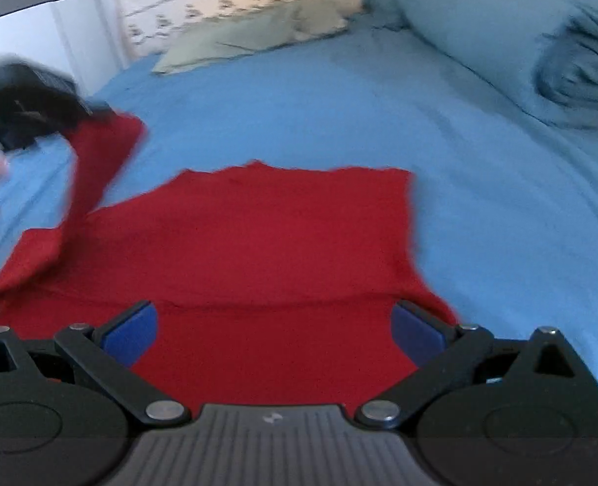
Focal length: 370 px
(1) The point at (263, 37) vs the point at (122, 208): is the first one farther from the camera? Yes or no?
Solution: yes
(2) What's the range from the camera to the blue bed cover at (488, 151)?
Solution: roughly 396 mm
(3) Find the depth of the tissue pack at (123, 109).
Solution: not found
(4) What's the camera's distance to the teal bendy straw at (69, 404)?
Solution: no teal bendy straw in this image
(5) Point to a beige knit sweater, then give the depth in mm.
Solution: not found
